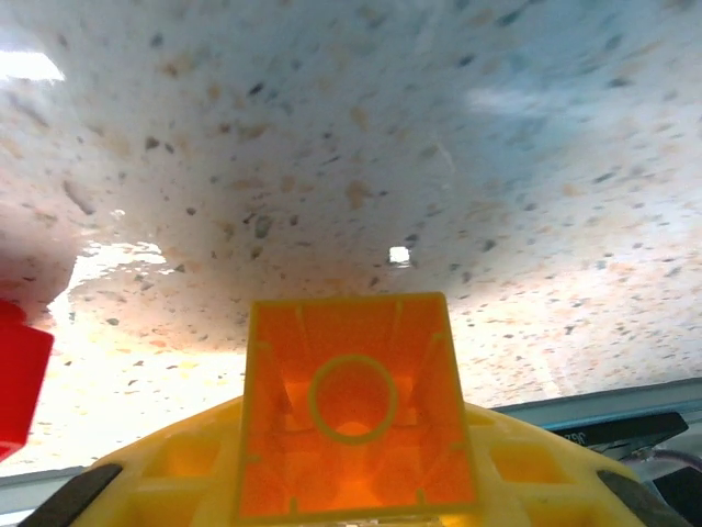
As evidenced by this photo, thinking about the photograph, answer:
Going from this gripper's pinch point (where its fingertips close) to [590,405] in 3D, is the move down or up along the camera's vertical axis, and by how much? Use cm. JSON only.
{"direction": "down", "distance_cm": 3.9}

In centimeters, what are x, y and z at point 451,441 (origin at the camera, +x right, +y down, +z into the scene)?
(1.6, 2.8, 6.6)

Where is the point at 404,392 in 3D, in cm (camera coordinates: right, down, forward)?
(1.1, 2.6, 8.6)

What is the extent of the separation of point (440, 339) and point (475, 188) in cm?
2.7

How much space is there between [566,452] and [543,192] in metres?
0.045

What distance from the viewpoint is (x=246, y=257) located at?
0.076m

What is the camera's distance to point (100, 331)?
0.083 m

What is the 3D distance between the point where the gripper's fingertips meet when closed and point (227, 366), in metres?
0.034

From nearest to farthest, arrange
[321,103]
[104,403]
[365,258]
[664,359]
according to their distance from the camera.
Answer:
[321,103], [365,258], [104,403], [664,359]

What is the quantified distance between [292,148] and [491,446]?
55 millimetres

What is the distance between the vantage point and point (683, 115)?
72 millimetres

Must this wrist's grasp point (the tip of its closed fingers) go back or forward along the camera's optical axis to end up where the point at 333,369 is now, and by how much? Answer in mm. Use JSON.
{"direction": "back", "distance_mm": 25}

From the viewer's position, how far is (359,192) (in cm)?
7.0

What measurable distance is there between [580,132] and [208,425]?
0.257ft

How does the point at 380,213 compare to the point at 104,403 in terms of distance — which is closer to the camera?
the point at 380,213

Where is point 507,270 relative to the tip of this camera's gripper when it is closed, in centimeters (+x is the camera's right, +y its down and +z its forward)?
(3.4, -3.2, 0.4)

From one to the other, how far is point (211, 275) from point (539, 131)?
0.061 m

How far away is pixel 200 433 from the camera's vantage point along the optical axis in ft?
0.224

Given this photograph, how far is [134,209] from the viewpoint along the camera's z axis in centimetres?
6.3

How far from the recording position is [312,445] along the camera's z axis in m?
0.069

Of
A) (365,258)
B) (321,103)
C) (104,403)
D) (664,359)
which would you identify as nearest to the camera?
(321,103)

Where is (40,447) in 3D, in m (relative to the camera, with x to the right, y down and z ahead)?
(-0.086, 0.051, 0.117)

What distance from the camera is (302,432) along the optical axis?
7.2cm

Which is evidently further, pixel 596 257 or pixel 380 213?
pixel 596 257

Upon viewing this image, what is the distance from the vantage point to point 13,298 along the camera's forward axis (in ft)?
0.236

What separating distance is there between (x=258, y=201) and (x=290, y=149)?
0.035ft

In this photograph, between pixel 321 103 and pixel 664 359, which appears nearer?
pixel 321 103
